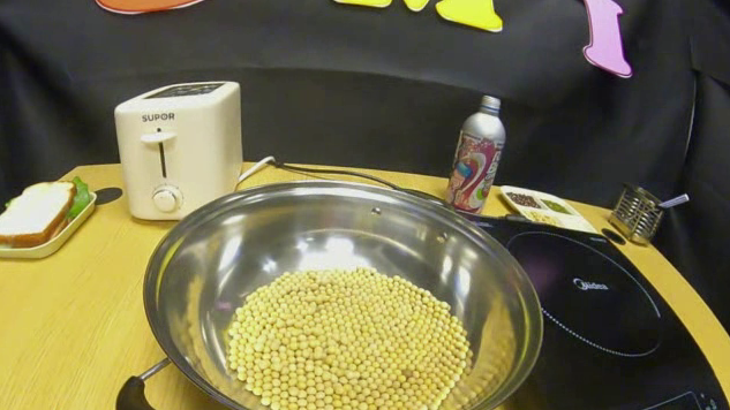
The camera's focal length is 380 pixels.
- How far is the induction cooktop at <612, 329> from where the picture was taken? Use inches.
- roughly 10.2 inches
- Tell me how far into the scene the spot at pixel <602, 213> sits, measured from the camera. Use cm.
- roughly 66.6 centimetres
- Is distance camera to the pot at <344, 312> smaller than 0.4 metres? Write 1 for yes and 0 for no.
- 1
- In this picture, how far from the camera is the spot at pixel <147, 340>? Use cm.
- roughly 22.1 centimetres
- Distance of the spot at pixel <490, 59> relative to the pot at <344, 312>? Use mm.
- roughly 684 millimetres
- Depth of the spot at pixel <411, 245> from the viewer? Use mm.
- roughly 329 millimetres
